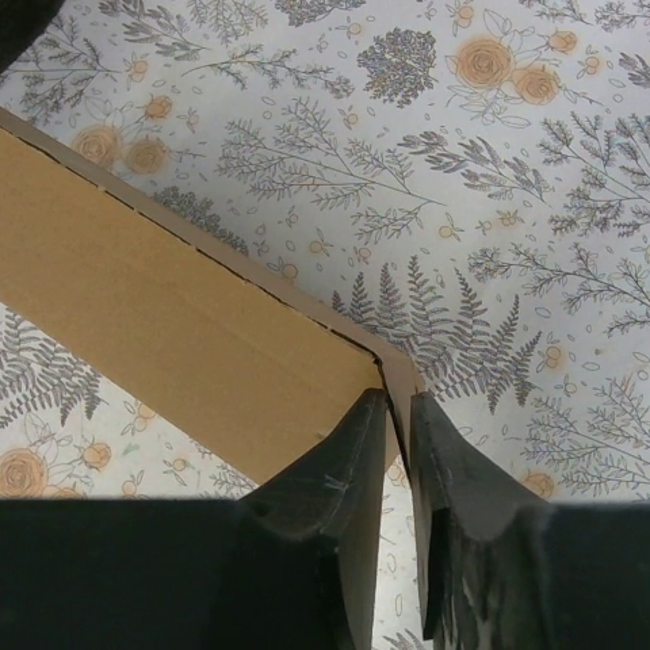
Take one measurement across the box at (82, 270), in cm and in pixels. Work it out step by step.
Real span ~ 6.1 cm
Endpoints: (45, 331), (133, 188)
Span in the image = sqrt((133 - 45)**2 + (331 - 188)**2) = 168 px
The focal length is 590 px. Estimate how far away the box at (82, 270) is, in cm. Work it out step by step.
Depth = focal length * real span / span in the image = 590 * 6.1 / 168 = 21.4 cm
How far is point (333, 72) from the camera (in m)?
0.422
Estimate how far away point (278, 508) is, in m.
0.076
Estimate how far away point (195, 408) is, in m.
0.201
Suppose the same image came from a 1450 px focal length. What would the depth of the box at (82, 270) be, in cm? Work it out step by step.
Depth = focal length * real span / span in the image = 1450 * 6.1 / 168 = 52.6 cm
